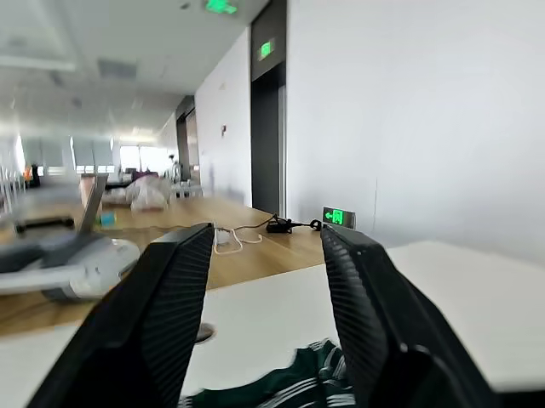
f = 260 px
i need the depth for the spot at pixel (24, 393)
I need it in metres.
0.271 m
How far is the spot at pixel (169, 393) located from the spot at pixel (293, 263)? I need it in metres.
0.588 m
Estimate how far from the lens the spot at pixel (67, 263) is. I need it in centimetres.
43.5 cm
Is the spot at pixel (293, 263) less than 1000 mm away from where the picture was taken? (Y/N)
Y
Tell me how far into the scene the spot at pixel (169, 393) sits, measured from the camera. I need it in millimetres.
64 mm
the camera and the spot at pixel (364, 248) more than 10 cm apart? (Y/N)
N
